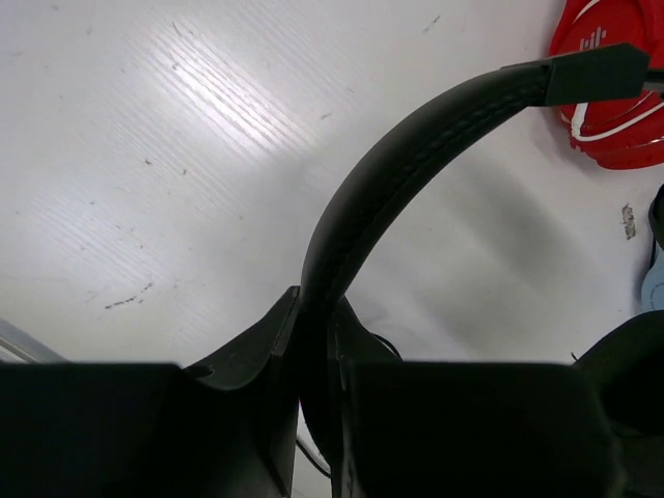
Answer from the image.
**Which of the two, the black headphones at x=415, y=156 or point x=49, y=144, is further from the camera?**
Point x=49, y=144.

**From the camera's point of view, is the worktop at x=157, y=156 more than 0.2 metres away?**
Yes.

